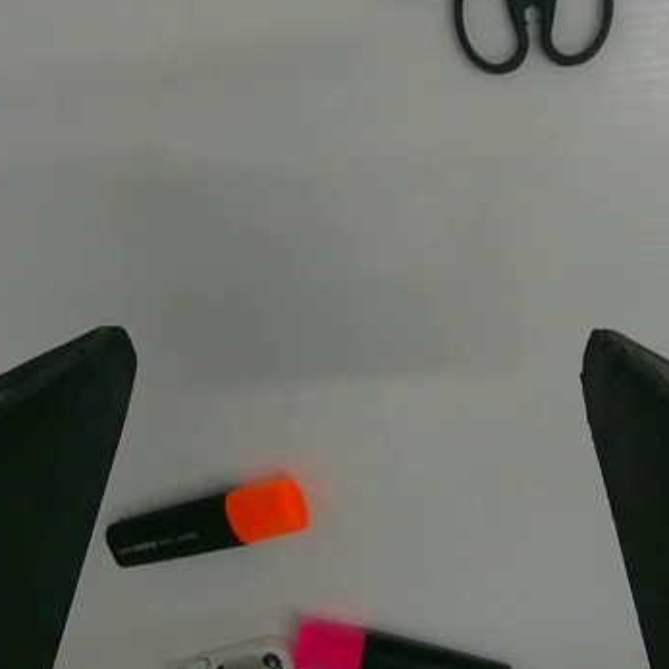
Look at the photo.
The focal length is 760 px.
Operator: Judging by the image, how wide do you think the highlighter seen at (251, 513) is in centimetres? Return JSON.
Robot: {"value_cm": 2.5}
Operator: what depth is the highlighter seen at (251, 513) at
(Unit: centimetres) Return JSON.
Robot: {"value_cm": 34.7}
